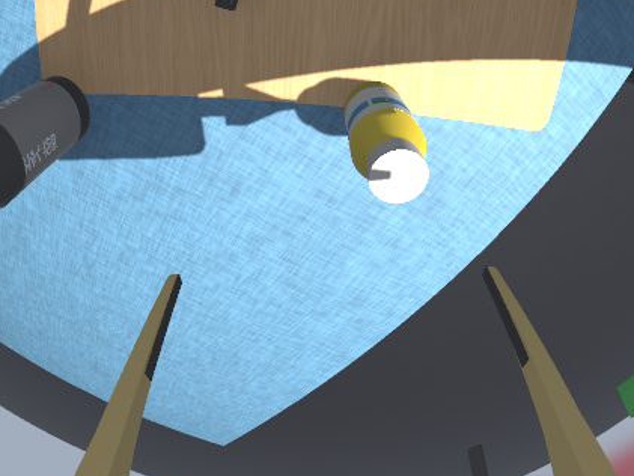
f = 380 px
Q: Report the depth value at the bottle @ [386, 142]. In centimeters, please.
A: 17.9
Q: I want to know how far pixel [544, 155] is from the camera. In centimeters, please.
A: 27.8
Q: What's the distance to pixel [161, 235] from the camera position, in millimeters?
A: 334
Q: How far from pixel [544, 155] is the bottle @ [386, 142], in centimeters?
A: 19.1
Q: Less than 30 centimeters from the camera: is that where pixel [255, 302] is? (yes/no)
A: No.
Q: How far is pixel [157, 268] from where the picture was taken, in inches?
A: 14.2
